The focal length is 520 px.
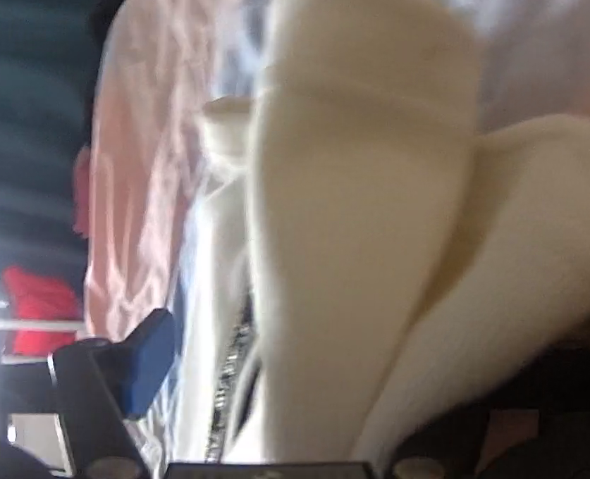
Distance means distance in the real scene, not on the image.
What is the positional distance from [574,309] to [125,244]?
0.510m

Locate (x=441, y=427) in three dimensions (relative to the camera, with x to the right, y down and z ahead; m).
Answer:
(0.021, 0.027, 0.071)

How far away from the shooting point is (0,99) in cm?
140.9

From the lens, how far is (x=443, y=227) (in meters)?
0.084

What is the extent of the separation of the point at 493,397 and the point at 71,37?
1680mm

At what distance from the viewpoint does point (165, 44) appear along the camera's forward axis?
1.562 feet

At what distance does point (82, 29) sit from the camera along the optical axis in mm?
1450

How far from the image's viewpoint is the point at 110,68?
55.2 cm

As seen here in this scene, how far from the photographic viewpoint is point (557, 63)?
0.118m

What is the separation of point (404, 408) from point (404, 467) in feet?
0.045

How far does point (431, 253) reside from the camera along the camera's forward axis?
8.3 cm

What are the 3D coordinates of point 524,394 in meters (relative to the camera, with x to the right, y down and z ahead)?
(0.038, 0.026, 0.078)

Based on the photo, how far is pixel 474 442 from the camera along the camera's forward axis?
0.066 meters

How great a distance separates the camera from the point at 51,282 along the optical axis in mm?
1287

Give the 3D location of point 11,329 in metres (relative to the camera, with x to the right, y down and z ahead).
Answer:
(-0.745, 0.251, 1.238)

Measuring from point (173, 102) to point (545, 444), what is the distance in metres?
0.446
